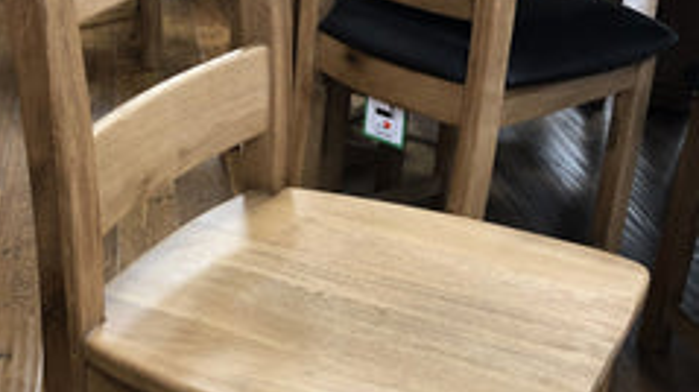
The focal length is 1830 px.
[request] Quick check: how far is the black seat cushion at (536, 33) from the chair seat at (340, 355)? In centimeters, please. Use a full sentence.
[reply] The 3D distance between the black seat cushion at (536, 33) and the chair seat at (340, 355) comes to 89.1 centimeters.
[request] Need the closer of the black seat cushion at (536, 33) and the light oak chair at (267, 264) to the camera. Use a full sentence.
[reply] Weighing the black seat cushion at (536, 33) against the light oak chair at (267, 264) for camera distance, the nearer is the light oak chair.
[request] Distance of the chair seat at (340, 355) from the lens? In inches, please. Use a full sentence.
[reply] The camera sees the chair seat at (340, 355) at a depth of 61.5 inches.
